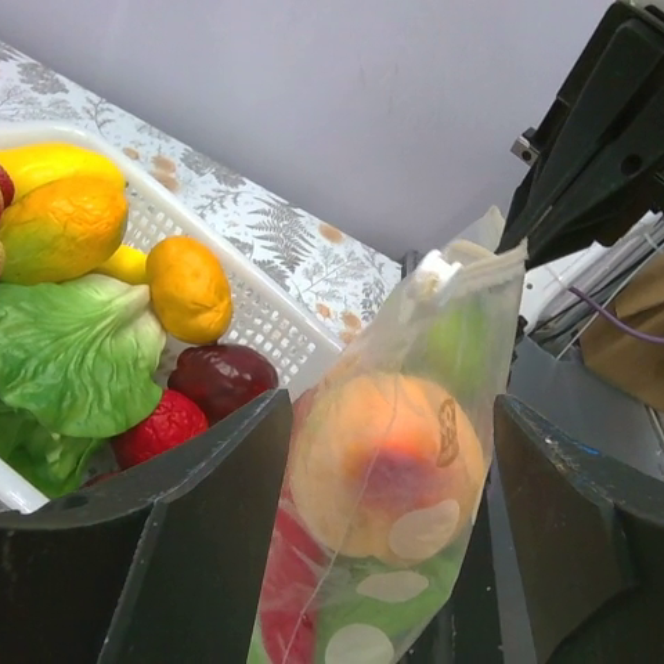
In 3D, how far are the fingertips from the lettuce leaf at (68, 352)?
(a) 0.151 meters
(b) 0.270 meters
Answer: b
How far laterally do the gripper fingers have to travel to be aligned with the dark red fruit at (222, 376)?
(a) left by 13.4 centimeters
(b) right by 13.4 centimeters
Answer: a
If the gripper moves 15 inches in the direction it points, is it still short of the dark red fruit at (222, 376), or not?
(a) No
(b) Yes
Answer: a
